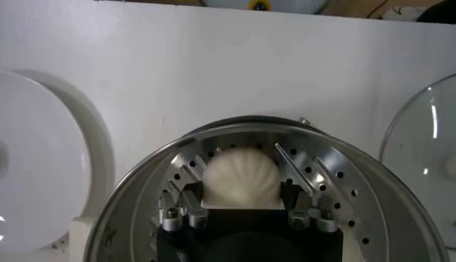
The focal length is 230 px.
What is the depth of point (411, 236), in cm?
20.4
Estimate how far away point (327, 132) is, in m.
0.384
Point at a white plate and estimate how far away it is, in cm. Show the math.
Location: (45, 161)
Edge pixels: (45, 88), (45, 245)
Size in the image = 245 - 88 = 157 px
True size: about 27.5 cm
Distance = focal length * true size / size in the image = 230 * 27.5 / 157 = 40.3 cm
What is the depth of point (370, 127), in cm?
37.8
